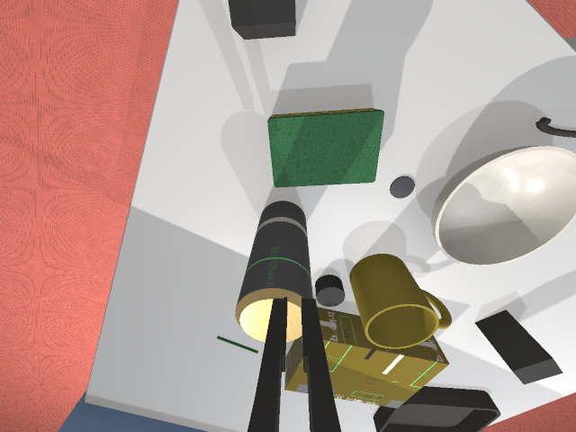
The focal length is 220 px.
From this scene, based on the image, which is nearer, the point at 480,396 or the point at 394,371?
the point at 394,371

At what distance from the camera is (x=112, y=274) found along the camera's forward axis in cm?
120.4

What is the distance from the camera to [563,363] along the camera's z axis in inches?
15.37

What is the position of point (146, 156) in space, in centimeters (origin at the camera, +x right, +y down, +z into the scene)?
(-14.6, -6.2, 22.9)

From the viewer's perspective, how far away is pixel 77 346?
154.6cm

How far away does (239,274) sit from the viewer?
0.31 metres

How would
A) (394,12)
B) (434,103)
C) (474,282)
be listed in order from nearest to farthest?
(394,12), (434,103), (474,282)

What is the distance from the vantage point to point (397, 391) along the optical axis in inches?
13.84

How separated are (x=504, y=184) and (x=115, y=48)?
41.07 inches

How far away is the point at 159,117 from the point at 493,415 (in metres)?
0.75

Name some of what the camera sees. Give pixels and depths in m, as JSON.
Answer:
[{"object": "coin", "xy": [401, 187], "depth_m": 0.237}, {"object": "cap", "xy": [329, 291], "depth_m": 0.287}, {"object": "sponge", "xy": [325, 147], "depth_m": 0.193}, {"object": "mug", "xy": [389, 291], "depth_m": 0.233}, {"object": "can", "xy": [276, 271], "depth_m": 0.149}, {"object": "bowl", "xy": [506, 205], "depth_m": 0.240}]

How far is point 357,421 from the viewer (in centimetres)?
52.9

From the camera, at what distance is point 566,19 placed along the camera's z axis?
652 mm

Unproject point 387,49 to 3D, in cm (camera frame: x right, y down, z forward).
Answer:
(8.1, -13.6, 18.1)

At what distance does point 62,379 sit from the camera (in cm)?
178.3

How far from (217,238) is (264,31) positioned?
21.2 centimetres

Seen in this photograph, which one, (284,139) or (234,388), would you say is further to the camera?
(234,388)

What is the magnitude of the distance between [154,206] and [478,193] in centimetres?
35.7
